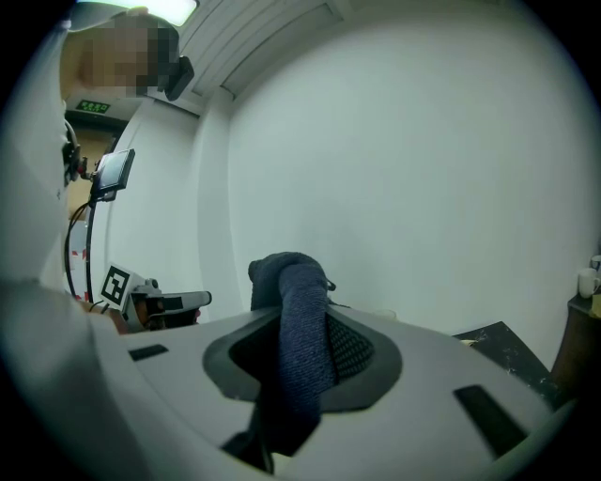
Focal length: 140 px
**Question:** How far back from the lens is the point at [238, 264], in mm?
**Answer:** 733 millimetres.

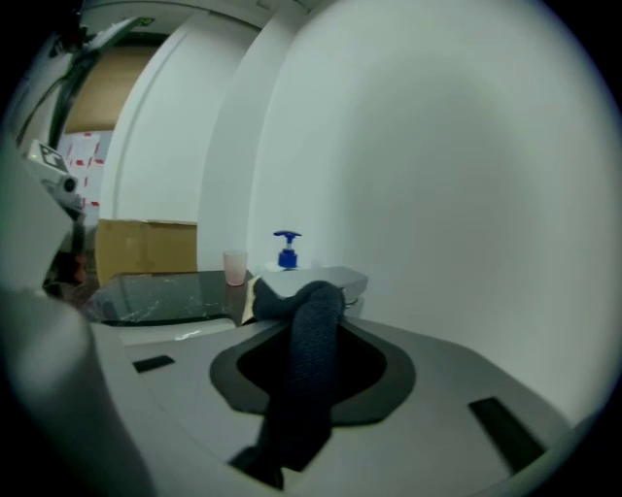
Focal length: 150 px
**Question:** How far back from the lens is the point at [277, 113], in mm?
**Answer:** 429 millimetres.

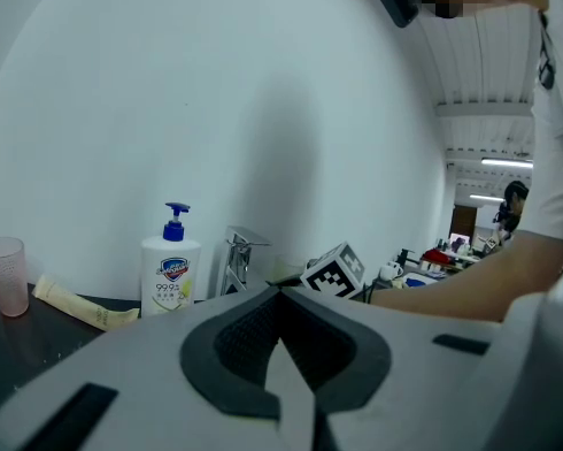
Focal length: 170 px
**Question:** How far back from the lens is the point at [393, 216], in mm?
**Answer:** 911 millimetres.

